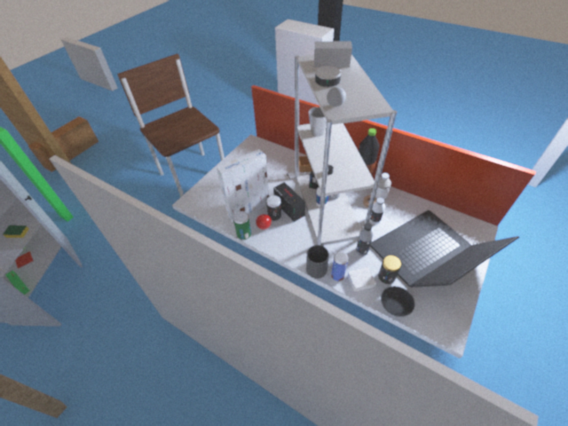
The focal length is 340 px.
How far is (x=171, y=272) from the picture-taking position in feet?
3.87

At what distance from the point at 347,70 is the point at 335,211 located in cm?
61.8

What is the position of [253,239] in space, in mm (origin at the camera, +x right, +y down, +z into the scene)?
(-134, 115, 1487)

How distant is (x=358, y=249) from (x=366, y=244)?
0.201ft

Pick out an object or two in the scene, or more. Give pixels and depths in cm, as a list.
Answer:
- can (242,225): 140.8 cm
- cup (317,122): 137.1 cm
- jar (389,270): 125.4 cm
- laptop (434,251): 140.4 cm

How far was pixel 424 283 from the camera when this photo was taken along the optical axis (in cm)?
123.2

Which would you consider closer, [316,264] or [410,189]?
[316,264]

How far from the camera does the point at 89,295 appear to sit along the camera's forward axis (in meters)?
2.06

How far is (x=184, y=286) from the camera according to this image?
1.21 meters

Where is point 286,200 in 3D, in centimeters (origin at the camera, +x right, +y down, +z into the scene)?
(1.0, -5.7, 150.2)

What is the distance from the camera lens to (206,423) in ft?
5.28

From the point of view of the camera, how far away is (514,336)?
1.83 m

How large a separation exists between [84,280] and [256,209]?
4.355 feet

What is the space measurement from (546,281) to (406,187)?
1.15m

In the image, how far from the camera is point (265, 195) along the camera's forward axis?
156.0 centimetres

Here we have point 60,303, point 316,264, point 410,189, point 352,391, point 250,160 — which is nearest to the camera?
point 352,391

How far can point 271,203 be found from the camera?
4.835 ft

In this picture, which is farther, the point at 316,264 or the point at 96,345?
the point at 96,345
